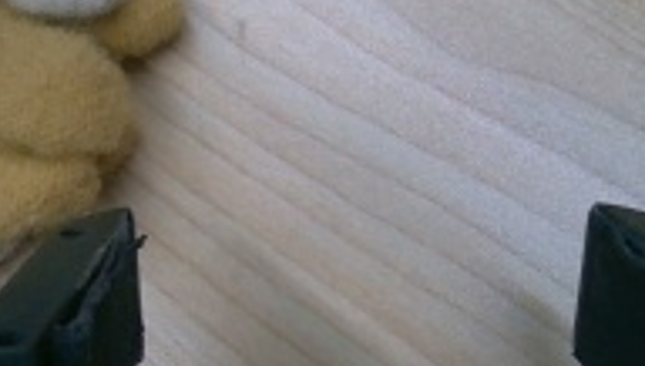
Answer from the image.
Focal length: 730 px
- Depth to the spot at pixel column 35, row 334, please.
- Roughly 64 mm
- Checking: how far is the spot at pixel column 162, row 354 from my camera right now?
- Roughly 123 mm
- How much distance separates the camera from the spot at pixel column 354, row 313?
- Roughly 122 mm
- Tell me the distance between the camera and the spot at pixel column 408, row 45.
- Roughly 138 mm
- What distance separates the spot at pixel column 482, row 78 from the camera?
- Roughly 134 mm
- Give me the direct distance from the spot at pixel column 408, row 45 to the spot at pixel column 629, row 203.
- Roughly 48 mm
